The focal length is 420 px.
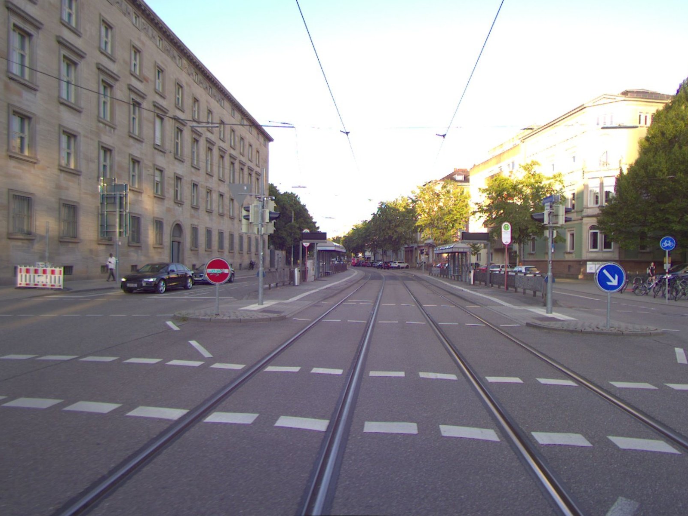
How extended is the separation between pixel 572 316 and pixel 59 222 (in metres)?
27.2

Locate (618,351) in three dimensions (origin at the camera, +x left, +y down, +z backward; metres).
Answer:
(-4.69, 1.53, -7.20)

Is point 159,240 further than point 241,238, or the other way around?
point 241,238

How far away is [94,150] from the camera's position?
92.9 feet

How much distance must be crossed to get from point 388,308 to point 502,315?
3460 mm

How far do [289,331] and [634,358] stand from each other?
6179 mm

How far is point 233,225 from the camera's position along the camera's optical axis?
176ft

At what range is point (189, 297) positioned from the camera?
54.1 ft

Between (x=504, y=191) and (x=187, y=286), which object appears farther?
(x=504, y=191)

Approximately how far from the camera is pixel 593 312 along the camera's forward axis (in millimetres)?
12554

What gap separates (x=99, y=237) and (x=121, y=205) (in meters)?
3.90

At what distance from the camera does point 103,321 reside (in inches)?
392

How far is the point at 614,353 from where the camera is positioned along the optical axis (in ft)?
23.1

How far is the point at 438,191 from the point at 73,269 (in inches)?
2067

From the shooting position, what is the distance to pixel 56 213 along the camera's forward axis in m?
25.1

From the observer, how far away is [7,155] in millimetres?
21909

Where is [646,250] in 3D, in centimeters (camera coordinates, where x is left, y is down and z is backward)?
(-2801, -67, -3903)

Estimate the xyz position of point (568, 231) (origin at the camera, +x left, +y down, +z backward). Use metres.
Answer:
(-22.92, -2.63, -43.15)

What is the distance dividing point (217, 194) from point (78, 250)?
2278 cm

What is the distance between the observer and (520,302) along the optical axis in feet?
49.8

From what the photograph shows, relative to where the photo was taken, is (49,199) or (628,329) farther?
(49,199)

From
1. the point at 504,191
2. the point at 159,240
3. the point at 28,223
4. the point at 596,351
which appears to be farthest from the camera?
the point at 504,191

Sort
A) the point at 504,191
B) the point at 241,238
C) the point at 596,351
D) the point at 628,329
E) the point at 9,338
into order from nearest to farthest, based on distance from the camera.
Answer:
the point at 596,351 → the point at 9,338 → the point at 628,329 → the point at 504,191 → the point at 241,238
